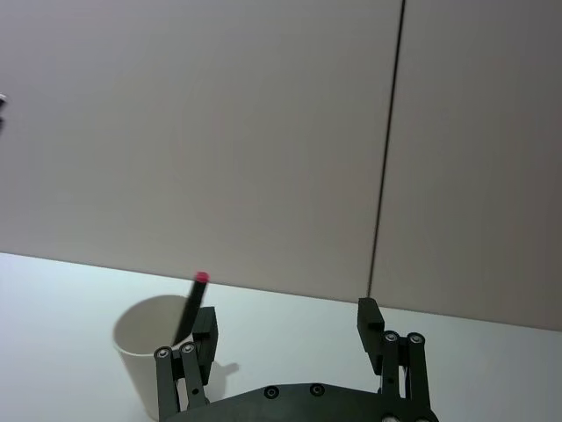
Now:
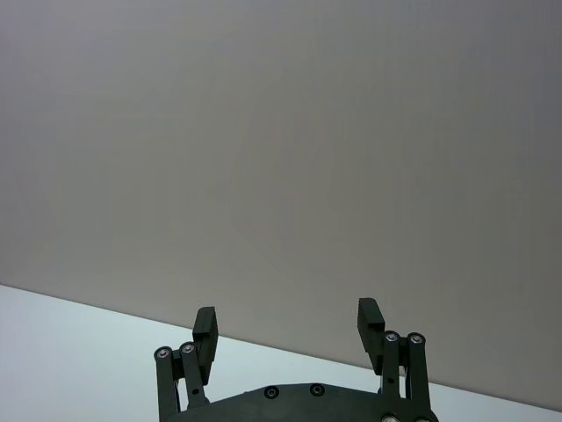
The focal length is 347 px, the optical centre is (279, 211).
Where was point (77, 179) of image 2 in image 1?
out of view
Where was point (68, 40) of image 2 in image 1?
out of view
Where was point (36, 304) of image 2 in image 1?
out of view
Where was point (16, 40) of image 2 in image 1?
out of view
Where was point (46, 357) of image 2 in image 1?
out of view
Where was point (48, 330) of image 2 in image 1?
out of view
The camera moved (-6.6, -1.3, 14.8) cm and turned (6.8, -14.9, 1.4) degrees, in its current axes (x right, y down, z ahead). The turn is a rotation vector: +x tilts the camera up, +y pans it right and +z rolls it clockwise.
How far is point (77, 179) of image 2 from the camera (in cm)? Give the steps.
In image 1: out of view, so can't triangulate
Depth by eye ≈ 50.8 cm
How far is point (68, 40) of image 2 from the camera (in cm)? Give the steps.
In image 1: out of view, so can't triangulate
Depth by eye ≈ 42.9 cm
